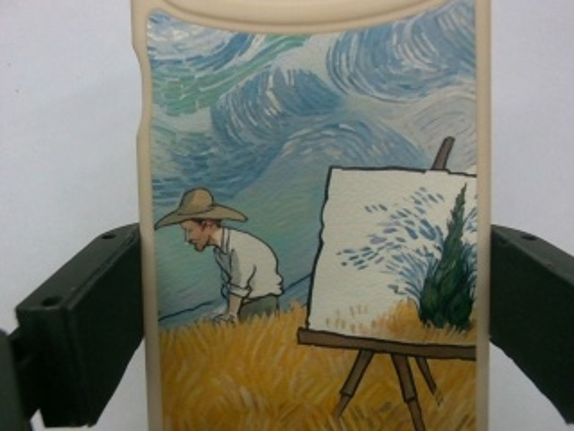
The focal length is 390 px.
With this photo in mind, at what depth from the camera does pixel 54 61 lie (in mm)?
235

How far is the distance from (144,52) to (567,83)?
0.227 m

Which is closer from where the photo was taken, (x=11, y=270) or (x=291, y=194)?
(x=291, y=194)

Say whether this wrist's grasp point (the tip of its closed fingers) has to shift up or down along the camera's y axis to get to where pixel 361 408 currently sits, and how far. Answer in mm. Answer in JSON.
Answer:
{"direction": "down", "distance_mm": 32}

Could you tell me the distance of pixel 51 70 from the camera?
231mm

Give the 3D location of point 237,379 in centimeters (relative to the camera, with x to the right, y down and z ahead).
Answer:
(-1.0, 3.3, 7.9)

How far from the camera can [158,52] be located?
0.079m

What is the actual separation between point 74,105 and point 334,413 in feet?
0.708

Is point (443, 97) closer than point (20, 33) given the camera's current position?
Yes

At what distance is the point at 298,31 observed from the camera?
0.077 m

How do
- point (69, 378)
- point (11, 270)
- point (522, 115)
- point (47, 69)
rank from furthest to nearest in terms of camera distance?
point (47, 69) → point (522, 115) → point (11, 270) → point (69, 378)

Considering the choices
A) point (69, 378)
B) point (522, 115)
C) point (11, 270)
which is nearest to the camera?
point (69, 378)

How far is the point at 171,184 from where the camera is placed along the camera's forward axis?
0.262ft

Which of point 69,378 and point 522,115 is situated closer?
point 69,378

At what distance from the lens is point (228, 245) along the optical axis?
0.079 m

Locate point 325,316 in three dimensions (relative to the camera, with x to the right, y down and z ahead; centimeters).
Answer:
(0.8, 2.0, 7.8)

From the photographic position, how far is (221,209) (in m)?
0.079

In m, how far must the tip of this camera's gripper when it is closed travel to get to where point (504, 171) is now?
0.126

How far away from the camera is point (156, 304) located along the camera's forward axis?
80mm

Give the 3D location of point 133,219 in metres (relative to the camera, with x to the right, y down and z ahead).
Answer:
(-0.071, 0.002, 0.179)

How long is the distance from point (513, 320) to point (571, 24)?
24.0 cm

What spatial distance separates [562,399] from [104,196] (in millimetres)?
186

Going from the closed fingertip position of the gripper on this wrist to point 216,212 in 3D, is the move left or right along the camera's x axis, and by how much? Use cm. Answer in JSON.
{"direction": "left", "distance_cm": 2.2}

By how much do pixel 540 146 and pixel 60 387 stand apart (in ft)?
0.716

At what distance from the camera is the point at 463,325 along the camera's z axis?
0.080 metres

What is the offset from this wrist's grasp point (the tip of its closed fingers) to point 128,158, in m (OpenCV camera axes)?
(-0.089, -0.037, 0.084)
